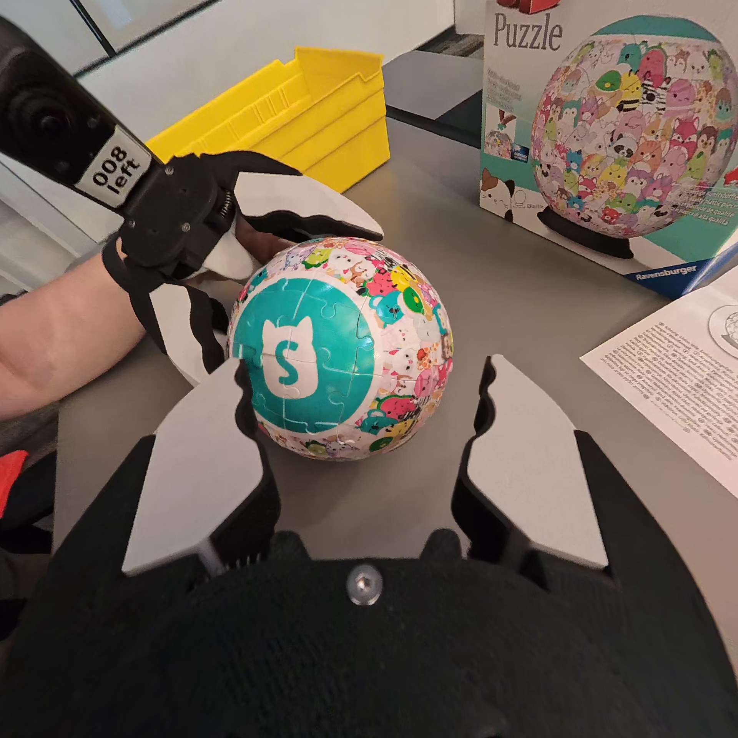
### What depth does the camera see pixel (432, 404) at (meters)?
The camera is 0.153 m from pixel (432, 404).

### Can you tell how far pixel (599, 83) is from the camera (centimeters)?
It's about 18.0 cm away.

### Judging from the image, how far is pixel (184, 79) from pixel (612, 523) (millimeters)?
About 2951 mm.

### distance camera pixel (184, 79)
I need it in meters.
Looks like 1.978 m.

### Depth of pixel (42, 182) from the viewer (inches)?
The depth is 74.4 in.

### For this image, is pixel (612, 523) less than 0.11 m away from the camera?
yep

